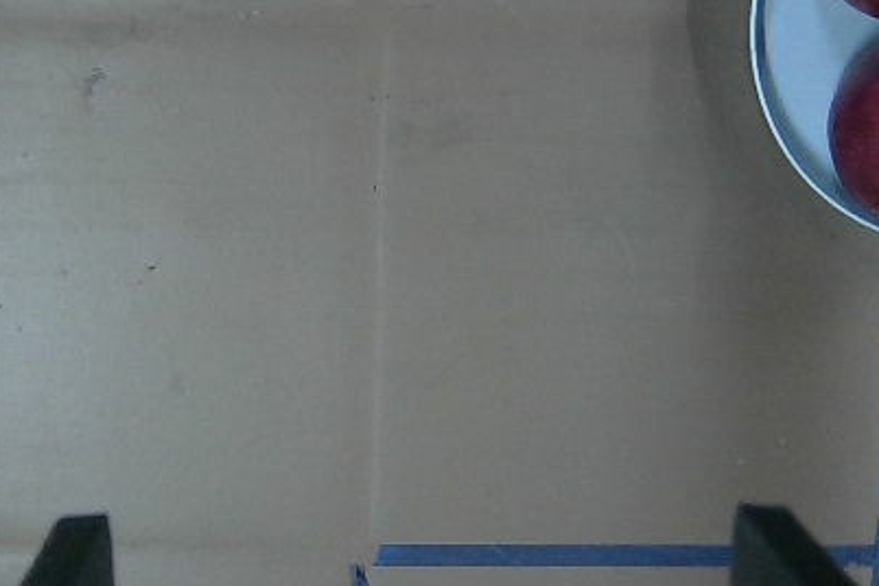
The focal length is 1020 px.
tool tip to the plate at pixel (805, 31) along axis (m): 0.269
the plate left/right of gripper: right
